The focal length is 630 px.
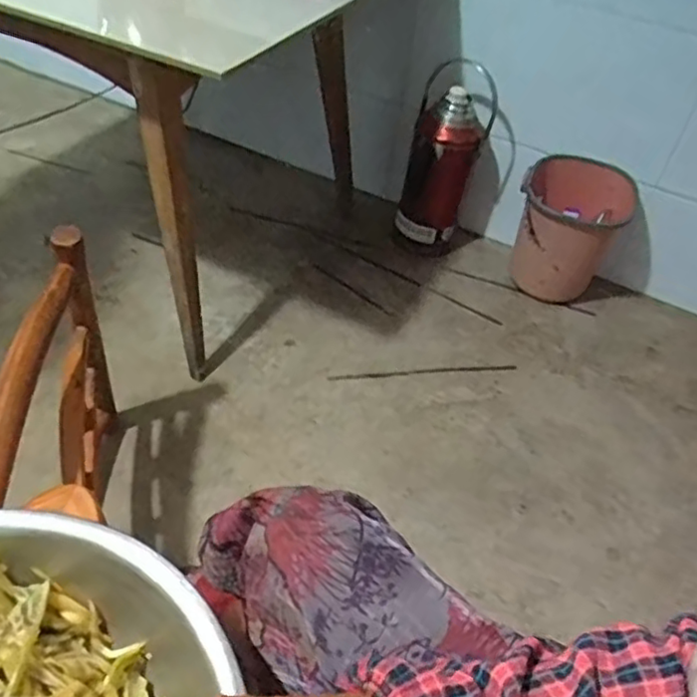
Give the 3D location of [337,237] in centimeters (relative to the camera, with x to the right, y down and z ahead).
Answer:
(-2.7, -26.5, 151.5)

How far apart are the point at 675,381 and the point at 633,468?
11.66 inches

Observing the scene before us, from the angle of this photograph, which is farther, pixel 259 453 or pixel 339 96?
pixel 339 96

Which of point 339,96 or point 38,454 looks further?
point 339,96

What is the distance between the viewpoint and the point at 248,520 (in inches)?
21.96

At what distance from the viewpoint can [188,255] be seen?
105.7 centimetres

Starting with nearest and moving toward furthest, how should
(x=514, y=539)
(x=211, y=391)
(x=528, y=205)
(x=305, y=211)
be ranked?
1. (x=514, y=539)
2. (x=211, y=391)
3. (x=528, y=205)
4. (x=305, y=211)

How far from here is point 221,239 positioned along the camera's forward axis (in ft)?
4.734

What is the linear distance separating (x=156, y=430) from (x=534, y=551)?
67.5 centimetres

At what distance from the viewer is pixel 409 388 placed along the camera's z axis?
125.1 cm

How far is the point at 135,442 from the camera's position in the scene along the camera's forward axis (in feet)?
3.598

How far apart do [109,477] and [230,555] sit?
0.525 meters

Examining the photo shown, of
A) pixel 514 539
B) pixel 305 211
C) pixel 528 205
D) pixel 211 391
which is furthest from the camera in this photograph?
pixel 305 211

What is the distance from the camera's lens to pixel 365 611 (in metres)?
0.431

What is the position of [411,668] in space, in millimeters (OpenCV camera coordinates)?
(33, 169, 334)

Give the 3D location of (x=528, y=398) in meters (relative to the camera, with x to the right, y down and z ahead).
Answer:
(0.366, 0.102, 1.293)

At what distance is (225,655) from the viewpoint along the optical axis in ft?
1.447

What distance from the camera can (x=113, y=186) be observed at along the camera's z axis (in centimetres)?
162.5

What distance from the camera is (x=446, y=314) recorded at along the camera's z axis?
1.395 metres

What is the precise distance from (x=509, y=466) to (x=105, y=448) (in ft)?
2.349

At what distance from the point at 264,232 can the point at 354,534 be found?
3.768 ft

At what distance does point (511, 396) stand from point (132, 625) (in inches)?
36.93
